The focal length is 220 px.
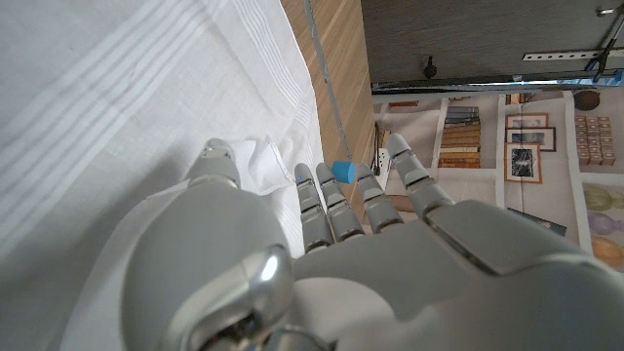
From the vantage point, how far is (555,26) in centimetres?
124.8

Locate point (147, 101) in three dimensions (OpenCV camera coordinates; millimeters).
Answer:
(-102, -46, 138)

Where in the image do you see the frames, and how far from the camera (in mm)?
(526, 146), 593 mm

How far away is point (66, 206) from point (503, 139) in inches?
34.26

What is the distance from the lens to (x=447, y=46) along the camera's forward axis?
1.515 meters

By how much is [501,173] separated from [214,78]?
0.734 m

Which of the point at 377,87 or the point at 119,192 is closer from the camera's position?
the point at 119,192

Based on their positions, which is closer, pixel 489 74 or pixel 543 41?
pixel 543 41

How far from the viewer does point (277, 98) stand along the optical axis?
0.819ft

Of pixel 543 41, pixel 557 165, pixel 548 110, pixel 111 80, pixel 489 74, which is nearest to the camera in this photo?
pixel 111 80

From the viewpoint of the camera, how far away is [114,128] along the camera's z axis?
0.126 meters

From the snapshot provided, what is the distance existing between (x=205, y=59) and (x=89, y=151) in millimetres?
96

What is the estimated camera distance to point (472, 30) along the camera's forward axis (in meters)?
1.387

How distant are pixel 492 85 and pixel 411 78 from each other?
559 millimetres

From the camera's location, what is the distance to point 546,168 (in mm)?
551

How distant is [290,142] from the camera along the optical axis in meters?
0.281

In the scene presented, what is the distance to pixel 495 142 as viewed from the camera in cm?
63.2

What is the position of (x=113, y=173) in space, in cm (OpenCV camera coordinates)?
(-11.4, -0.4, 12.8)
